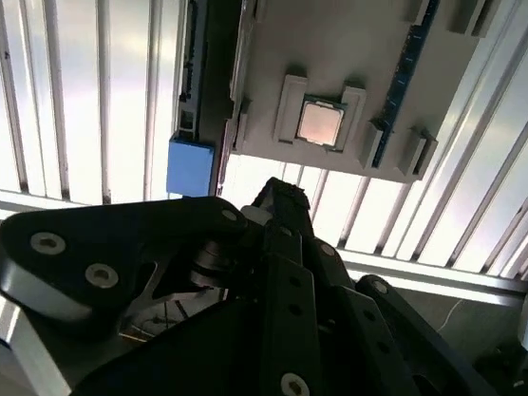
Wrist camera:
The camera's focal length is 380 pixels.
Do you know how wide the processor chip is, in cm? 3
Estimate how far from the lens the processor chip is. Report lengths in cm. 30
